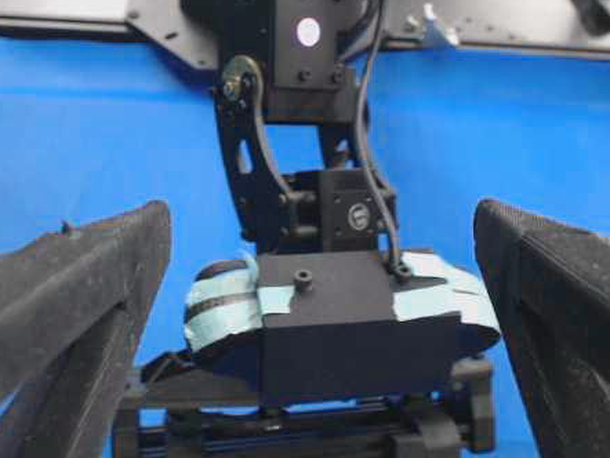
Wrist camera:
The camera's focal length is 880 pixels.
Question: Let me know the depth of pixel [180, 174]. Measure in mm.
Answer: Estimated at 570 mm.

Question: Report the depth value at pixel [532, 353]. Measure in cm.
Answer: About 13.7 cm.

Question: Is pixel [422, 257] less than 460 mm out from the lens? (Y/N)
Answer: Y

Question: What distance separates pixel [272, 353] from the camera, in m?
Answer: Approximately 0.257 m.

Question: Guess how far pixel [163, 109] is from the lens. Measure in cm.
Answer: 61.2 cm.

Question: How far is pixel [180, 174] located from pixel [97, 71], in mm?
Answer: I get 121 mm.

